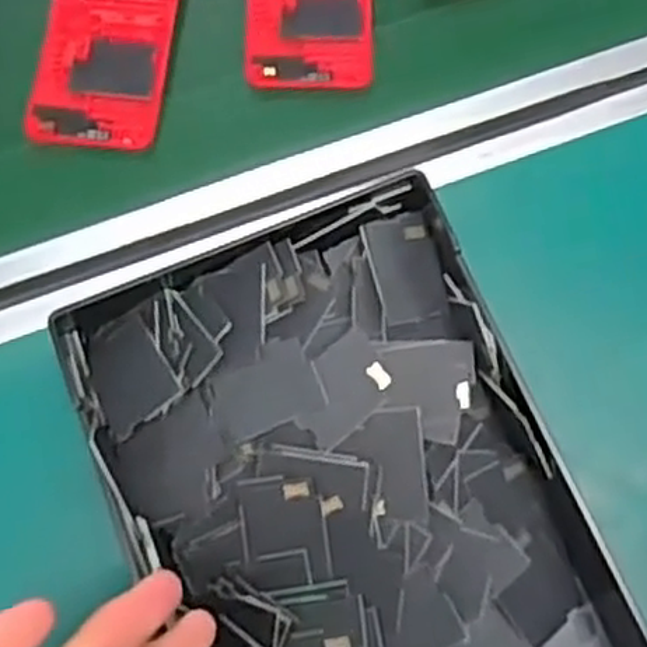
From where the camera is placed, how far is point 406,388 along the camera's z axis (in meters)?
0.375

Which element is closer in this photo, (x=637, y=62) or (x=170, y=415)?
(x=170, y=415)

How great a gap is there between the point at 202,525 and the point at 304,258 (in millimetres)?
109

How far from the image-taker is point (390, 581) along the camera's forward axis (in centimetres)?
37.0

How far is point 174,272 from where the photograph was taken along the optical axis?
0.385m

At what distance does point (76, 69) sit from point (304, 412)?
0.690 feet

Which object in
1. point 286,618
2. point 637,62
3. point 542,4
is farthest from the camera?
point 542,4

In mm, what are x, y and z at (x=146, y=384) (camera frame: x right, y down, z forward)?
(-67, 22, 367)

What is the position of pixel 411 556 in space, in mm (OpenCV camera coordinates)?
(33, 86, 371)

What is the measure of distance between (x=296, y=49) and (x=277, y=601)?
255 millimetres

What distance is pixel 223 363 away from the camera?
368mm

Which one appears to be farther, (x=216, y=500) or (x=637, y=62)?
(x=637, y=62)

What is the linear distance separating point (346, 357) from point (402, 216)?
0.217ft

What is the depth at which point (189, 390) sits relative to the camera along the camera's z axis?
14.40 inches

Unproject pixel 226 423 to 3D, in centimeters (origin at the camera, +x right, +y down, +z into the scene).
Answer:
(-3.7, 3.7, 36.9)

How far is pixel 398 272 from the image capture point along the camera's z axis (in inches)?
15.18

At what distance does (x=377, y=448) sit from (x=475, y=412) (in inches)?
1.67

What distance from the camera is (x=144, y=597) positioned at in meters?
0.305

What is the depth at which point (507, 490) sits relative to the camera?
382 mm

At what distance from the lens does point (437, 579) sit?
0.370m

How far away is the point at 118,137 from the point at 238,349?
0.141 metres

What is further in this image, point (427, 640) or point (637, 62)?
point (637, 62)

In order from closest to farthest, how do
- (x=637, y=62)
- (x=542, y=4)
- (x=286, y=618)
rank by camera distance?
(x=286, y=618), (x=637, y=62), (x=542, y=4)
